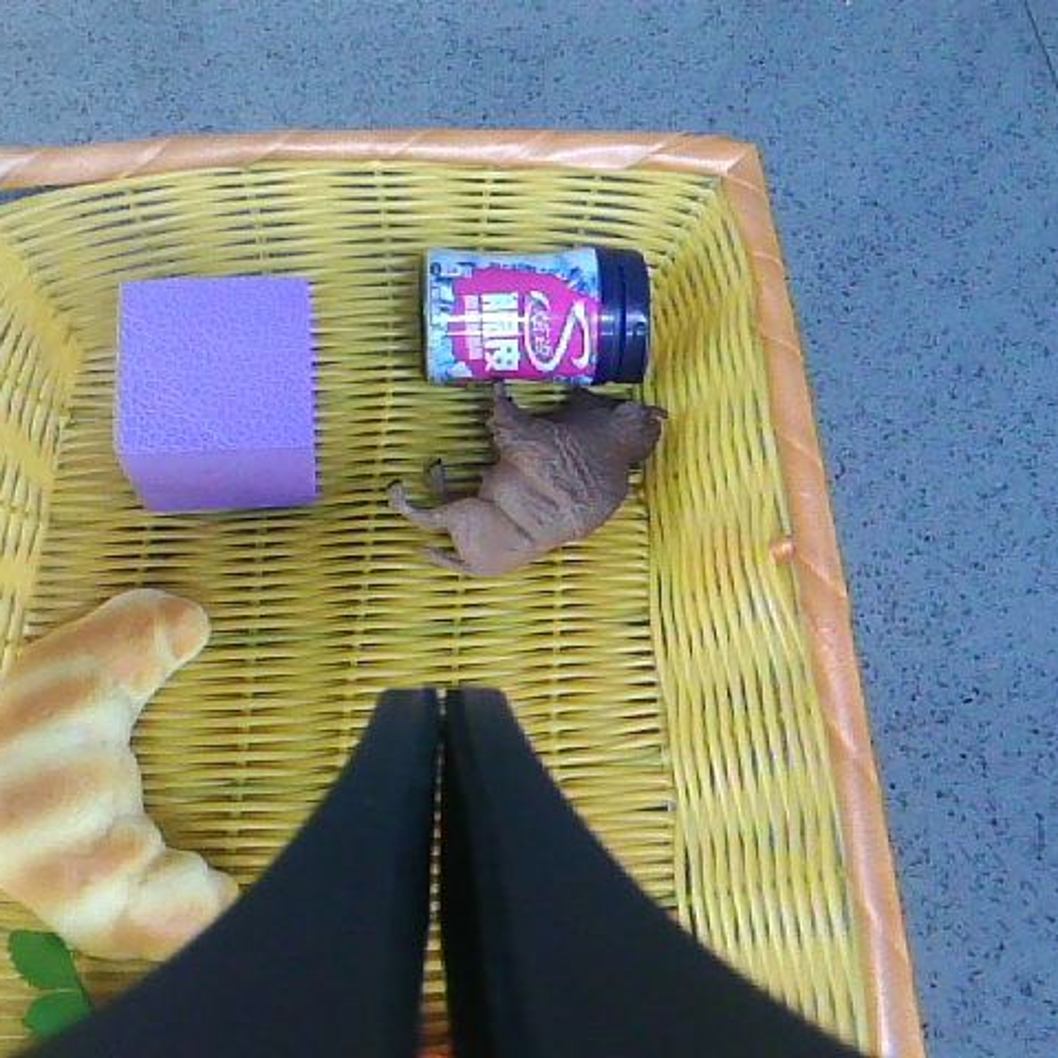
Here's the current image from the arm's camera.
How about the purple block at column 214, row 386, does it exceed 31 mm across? Yes
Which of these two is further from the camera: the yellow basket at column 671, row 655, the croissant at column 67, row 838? The yellow basket is the more distant one.
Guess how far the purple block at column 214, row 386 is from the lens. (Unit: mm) Around 340 mm.
